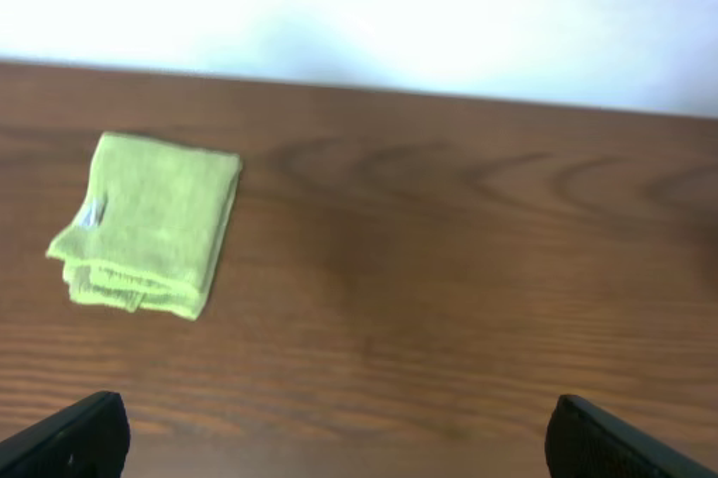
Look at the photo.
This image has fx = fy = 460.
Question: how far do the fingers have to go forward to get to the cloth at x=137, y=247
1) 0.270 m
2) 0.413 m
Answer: 1) 0.270 m

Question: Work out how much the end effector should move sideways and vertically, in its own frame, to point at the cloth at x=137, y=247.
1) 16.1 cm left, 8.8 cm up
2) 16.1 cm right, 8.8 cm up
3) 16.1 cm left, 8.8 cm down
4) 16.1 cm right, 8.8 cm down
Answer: 3) 16.1 cm left, 8.8 cm down

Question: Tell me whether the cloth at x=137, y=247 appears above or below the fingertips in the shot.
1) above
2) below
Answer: 1) above

